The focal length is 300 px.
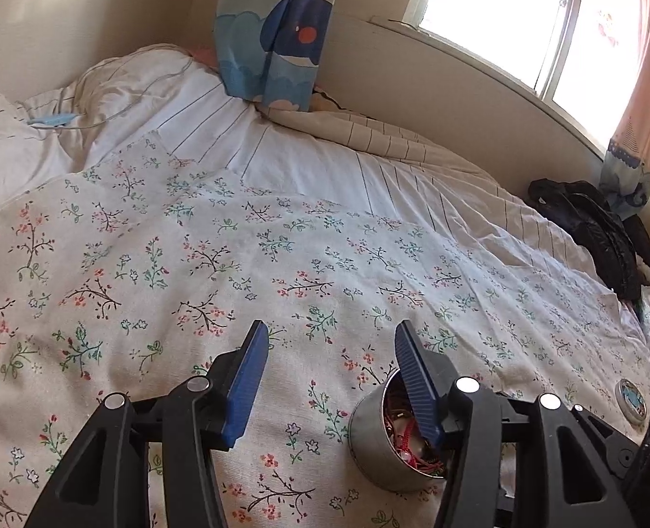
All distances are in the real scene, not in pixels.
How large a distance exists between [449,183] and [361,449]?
0.696 m

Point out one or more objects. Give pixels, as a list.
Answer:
- small round lid (631, 402)

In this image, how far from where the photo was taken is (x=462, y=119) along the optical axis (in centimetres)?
88.1

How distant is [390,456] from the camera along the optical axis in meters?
0.155

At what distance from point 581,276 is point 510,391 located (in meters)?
0.623

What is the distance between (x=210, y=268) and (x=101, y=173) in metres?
0.236

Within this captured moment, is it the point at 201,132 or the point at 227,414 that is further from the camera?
the point at 201,132

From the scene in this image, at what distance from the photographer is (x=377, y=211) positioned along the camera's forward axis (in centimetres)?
52.8

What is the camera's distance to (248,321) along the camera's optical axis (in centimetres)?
23.9

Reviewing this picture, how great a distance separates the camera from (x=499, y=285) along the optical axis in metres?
0.435

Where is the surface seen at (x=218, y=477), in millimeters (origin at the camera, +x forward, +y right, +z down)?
(131, -62, 125)

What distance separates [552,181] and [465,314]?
100.2 cm

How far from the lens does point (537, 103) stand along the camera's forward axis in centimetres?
80.8

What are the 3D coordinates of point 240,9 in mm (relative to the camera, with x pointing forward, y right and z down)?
(551, -232, -677)

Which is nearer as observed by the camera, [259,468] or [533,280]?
[259,468]

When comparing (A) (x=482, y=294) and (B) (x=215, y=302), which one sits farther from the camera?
(A) (x=482, y=294)

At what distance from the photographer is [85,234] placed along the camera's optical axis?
0.813 feet

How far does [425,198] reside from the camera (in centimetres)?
64.2
